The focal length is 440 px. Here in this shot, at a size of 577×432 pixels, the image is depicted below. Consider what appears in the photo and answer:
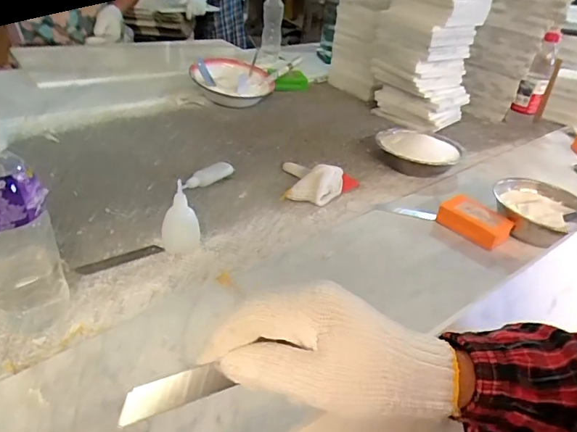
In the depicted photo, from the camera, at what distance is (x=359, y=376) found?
9.18 inches

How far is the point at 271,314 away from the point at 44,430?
0.776 ft

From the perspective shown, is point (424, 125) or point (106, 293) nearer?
point (106, 293)

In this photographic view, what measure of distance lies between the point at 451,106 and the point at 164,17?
1.775 meters

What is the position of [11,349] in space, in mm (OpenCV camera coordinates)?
(-259, 125, 419)

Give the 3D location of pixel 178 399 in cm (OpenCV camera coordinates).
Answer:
(-6.1, 10.3, 24.8)

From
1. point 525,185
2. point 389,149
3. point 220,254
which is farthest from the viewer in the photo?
point 389,149

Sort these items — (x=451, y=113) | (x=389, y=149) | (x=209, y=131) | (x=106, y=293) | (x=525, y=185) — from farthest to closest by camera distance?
(x=451, y=113)
(x=209, y=131)
(x=389, y=149)
(x=525, y=185)
(x=106, y=293)

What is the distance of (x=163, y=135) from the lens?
0.857 m

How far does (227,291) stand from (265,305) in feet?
0.836

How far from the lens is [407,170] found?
30.86 inches

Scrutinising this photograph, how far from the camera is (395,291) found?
0.527 m

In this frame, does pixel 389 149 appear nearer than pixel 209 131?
Yes

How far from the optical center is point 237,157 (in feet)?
2.669

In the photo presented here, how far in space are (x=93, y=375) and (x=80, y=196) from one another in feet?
1.088

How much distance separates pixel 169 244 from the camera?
554 millimetres

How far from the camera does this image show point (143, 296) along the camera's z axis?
1.611ft

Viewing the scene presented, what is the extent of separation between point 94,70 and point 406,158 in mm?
1159

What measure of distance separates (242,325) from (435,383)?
11.2 centimetres

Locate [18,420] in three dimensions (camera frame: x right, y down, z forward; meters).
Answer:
(-0.215, 0.163, 0.355)

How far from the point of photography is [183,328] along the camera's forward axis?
0.455 metres

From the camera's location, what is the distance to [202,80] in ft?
3.161
